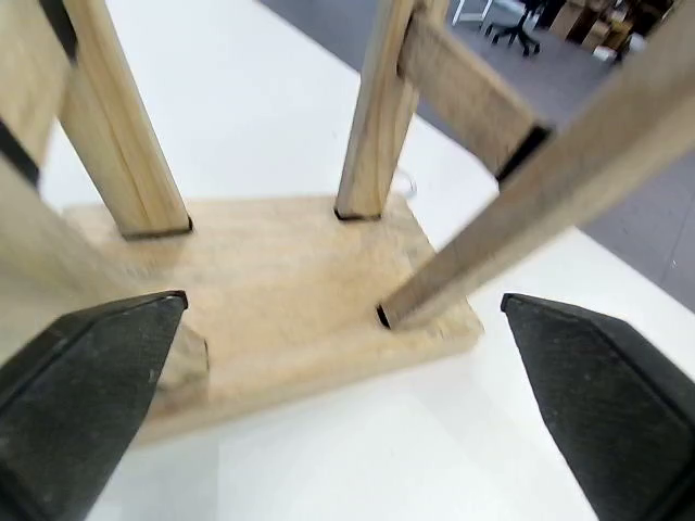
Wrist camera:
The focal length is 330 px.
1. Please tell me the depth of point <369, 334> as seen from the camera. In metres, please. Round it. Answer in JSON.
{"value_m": 0.19}
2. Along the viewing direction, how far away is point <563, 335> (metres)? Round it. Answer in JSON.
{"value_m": 0.07}
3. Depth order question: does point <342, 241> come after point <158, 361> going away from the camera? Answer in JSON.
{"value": true}
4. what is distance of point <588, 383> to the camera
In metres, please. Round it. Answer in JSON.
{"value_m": 0.07}
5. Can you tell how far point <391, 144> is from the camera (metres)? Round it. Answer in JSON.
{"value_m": 0.21}
